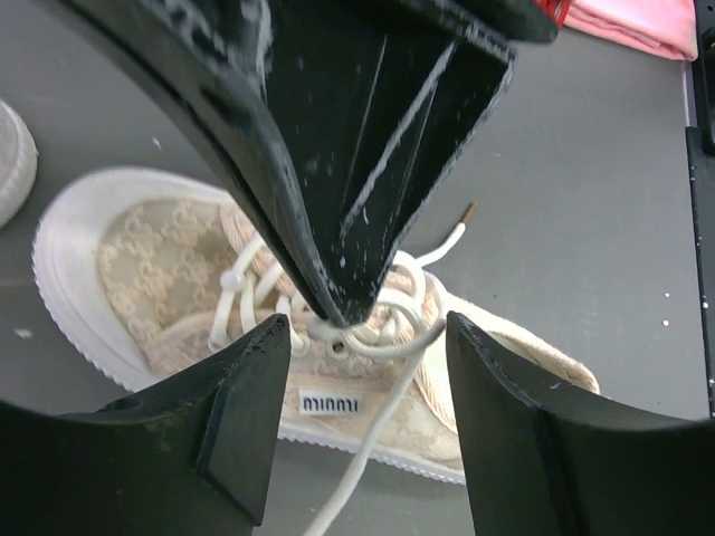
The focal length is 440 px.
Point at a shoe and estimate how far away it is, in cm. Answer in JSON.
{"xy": [18, 153], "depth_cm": 19.6}
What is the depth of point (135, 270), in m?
0.17
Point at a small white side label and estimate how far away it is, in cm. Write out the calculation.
Position in the image: (316, 402)
Endpoints: (299, 402), (361, 402)
Span in the image = 361 − 299 = 62 px
Physical span ≈ 2.4 cm
Distance = focal length × physical span / span in the image = 440 × 2.4 / 62 = 17.0 cm
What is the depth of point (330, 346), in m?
0.17
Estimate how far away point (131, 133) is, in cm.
23.3
